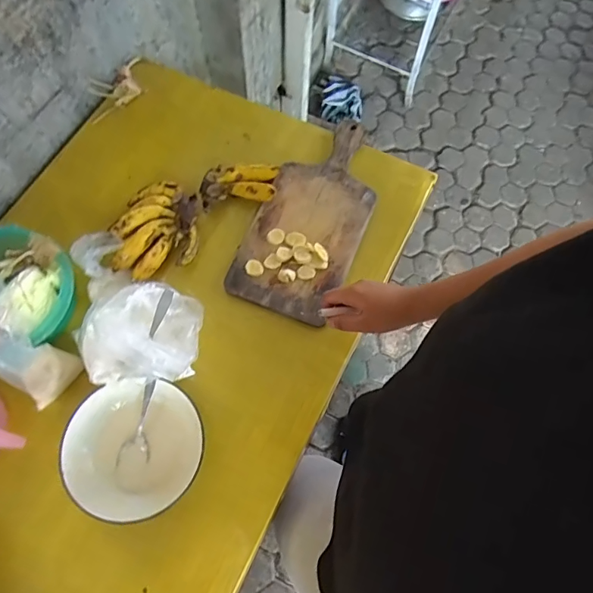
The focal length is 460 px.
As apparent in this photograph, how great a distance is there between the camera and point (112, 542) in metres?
0.58

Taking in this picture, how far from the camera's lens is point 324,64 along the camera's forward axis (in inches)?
79.68

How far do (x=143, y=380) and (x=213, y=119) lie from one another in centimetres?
47.5

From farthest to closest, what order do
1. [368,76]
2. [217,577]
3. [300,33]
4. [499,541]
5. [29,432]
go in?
[368,76], [300,33], [29,432], [217,577], [499,541]

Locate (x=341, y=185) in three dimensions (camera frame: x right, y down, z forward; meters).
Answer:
(0.077, -0.187, 0.777)

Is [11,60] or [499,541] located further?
[11,60]

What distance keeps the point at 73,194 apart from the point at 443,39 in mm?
1994

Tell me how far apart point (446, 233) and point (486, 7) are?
55.50 inches

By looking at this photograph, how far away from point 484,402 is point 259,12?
111.0 cm

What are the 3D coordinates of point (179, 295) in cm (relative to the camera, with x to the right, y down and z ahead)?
(-15.9, -0.1, 62.4)

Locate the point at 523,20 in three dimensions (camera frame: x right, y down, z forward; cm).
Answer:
(112.7, -136.5, 230.8)

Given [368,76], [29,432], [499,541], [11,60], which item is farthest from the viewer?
[368,76]

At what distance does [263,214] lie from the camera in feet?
2.47

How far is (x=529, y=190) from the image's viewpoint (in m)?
1.85

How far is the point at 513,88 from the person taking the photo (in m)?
2.10

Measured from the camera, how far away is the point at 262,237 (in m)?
0.74

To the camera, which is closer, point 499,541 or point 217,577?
point 499,541

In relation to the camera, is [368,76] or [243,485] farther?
[368,76]

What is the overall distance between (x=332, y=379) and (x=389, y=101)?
1741mm

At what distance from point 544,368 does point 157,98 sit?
765 mm

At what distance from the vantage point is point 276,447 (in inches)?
24.25

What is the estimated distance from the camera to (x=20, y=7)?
68.4 centimetres

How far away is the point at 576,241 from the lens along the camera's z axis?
0.28 meters
